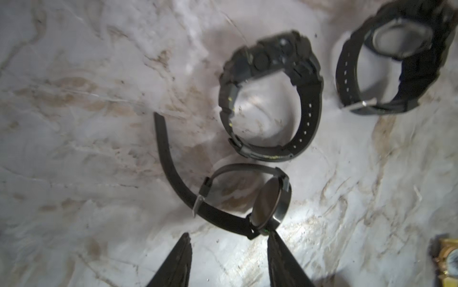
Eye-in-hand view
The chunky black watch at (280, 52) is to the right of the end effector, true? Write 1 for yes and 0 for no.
1

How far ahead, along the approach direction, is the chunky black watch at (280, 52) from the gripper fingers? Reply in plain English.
Estimated 3.8 centimeters.

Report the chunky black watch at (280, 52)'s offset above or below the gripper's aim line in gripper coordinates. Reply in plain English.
Move the gripper 9.3 centimeters up.

